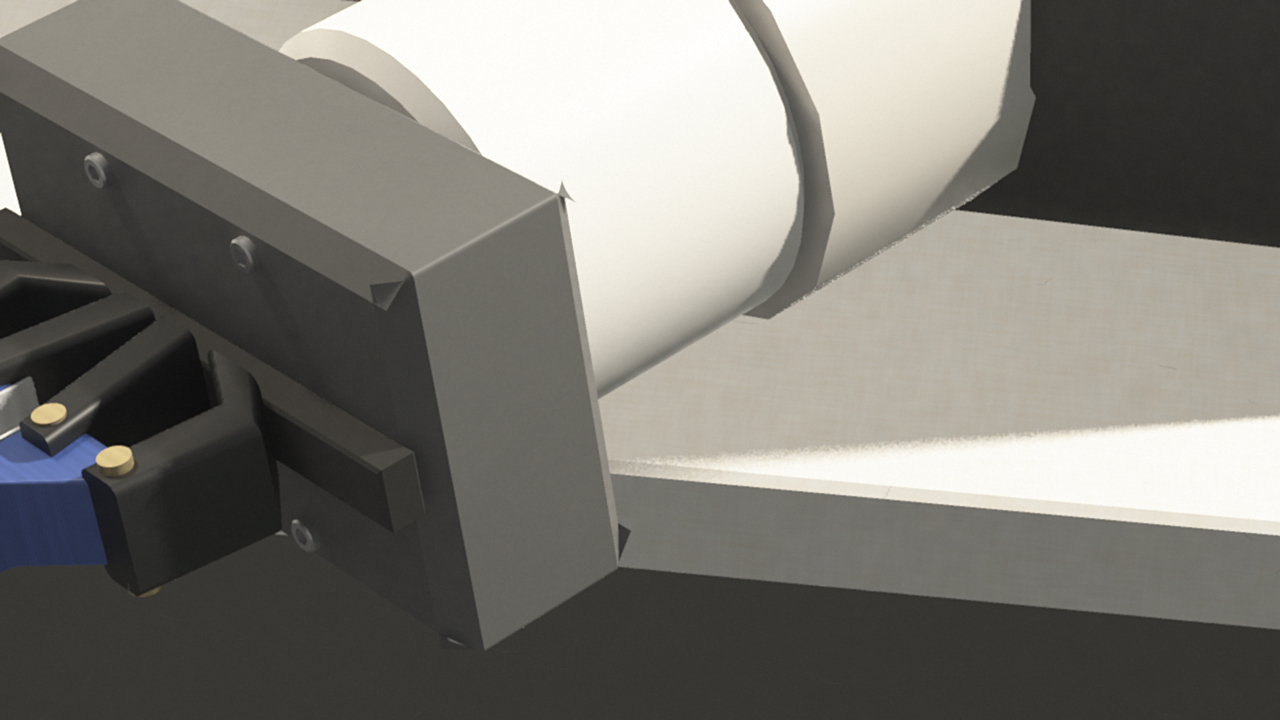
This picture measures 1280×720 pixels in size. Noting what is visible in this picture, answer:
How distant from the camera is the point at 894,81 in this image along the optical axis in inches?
21.86

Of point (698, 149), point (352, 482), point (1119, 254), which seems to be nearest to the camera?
point (352, 482)

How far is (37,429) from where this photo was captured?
0.507 m

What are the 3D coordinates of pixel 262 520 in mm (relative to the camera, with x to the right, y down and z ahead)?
(-48, 21, 510)

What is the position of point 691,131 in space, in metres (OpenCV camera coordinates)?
(0.007, -0.031, 0.540)

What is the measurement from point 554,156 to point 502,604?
0.060m

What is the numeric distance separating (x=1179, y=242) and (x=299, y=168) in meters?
0.405

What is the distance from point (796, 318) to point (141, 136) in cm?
34.9

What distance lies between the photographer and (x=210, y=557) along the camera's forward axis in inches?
20.00

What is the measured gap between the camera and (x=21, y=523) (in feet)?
1.663

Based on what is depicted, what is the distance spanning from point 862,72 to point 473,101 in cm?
5.8

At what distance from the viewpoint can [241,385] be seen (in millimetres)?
512

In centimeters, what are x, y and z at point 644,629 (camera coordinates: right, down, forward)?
(0.2, 13.1, 193.8)

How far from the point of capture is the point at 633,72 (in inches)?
21.16

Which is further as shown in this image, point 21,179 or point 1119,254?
point 1119,254

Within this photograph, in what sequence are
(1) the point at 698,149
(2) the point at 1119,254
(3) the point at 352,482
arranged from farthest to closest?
(2) the point at 1119,254, (1) the point at 698,149, (3) the point at 352,482

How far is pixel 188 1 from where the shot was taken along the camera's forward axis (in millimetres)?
955

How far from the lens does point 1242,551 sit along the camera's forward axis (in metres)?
0.816

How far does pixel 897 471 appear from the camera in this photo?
0.823 metres

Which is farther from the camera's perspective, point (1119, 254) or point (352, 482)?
point (1119, 254)

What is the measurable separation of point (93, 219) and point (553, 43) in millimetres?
68

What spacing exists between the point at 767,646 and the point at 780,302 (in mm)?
1361

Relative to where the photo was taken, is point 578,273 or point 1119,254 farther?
point 1119,254
